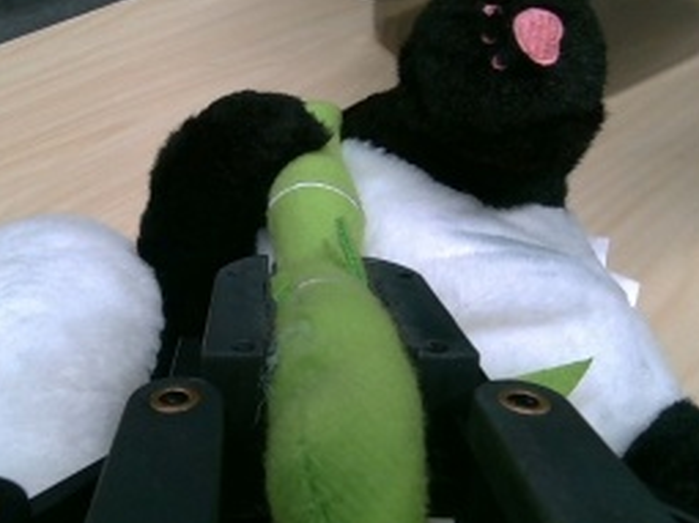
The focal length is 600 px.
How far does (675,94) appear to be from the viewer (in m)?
0.35

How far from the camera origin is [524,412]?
0.07 metres

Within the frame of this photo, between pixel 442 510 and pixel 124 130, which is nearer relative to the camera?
pixel 442 510

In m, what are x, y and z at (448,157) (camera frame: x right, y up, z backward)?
(0.021, 0.022, -0.133)

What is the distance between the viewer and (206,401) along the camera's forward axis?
0.07m

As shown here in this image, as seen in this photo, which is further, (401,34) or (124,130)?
(401,34)

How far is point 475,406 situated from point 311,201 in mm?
45

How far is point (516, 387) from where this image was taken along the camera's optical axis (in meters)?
0.08

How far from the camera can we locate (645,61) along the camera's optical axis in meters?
0.34

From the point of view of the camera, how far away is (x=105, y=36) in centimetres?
35.3

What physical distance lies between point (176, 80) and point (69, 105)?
0.06 m

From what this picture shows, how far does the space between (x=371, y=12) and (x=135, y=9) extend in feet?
0.50

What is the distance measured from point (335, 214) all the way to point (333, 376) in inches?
1.52

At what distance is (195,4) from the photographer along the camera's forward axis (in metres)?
0.38

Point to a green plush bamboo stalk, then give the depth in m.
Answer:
[344,417], 0.065 m

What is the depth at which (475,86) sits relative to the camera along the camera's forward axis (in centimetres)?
11.7

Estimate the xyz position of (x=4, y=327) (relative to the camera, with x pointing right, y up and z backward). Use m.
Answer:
(-0.048, -0.009, -0.076)

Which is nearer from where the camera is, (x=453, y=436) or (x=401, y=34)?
(x=453, y=436)
